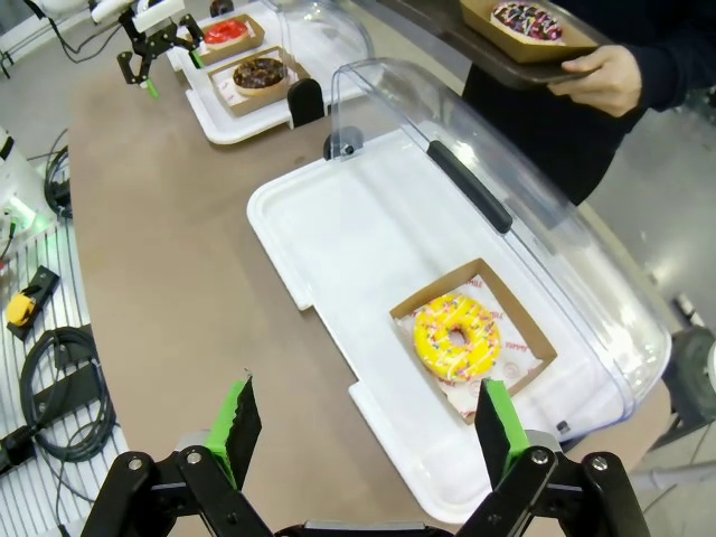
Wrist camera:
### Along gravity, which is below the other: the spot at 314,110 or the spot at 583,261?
the spot at 314,110

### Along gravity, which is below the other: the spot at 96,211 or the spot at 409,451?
the spot at 96,211

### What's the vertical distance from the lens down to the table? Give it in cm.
42.3 cm

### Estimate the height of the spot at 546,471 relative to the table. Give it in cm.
33.0 cm

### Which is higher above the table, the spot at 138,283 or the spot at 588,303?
the spot at 588,303

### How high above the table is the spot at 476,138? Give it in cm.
17.9 cm

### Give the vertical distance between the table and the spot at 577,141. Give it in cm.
4.4 cm

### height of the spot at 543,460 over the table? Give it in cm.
32.7 cm

